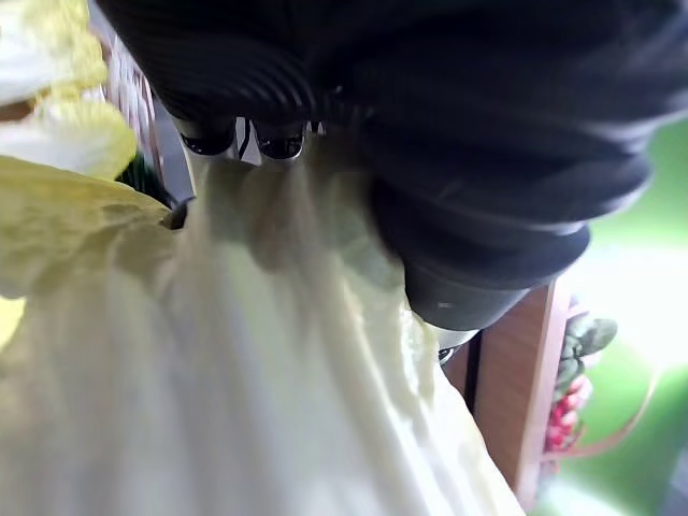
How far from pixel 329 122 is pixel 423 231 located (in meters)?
0.035

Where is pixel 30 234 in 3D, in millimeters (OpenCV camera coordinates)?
(-110, -12, 111)

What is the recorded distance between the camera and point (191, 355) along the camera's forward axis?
90 millimetres

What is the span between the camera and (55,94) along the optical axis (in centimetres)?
31.8

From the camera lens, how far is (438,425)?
0.086 metres

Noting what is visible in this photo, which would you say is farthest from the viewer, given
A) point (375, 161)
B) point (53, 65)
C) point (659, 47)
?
point (53, 65)

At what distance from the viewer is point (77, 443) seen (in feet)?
0.285

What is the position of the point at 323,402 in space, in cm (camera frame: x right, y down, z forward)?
(-0.8, 3.5, 8.6)

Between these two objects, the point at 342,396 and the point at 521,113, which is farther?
the point at 342,396

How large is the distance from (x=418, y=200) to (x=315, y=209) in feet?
0.095

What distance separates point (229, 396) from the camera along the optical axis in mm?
86

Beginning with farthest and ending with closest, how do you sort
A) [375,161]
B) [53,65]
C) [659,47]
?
[53,65] > [375,161] > [659,47]

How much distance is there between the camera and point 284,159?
10.6 cm

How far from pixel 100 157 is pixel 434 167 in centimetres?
43.1

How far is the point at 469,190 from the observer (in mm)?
61

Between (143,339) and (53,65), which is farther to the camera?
(53,65)

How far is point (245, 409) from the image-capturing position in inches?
3.36

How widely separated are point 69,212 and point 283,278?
0.092 m

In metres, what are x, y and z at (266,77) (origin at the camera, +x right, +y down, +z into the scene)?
(-0.019, -0.041, 0.071)

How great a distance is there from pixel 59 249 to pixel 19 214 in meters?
0.030

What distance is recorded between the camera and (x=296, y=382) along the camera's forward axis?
86 mm

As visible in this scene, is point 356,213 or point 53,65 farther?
point 53,65

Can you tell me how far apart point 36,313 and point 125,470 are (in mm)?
52
